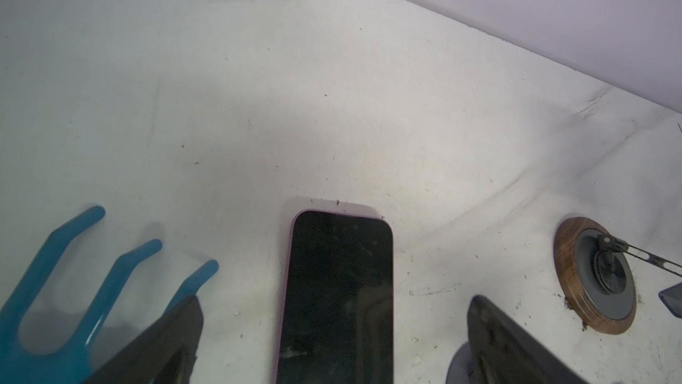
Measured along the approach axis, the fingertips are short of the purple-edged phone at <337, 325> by 3.7 cm.
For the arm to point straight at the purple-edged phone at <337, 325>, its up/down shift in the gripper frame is 6.5 cm down.
